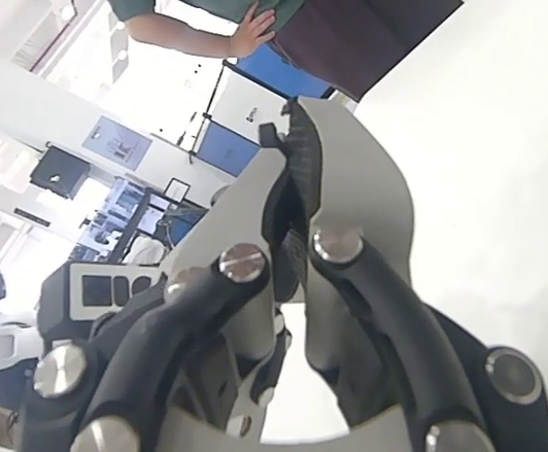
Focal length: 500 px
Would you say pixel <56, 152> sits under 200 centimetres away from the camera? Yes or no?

no

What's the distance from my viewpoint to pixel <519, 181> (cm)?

28.6 centimetres

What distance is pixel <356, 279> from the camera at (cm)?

8.2 centimetres

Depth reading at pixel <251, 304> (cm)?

8.8 centimetres

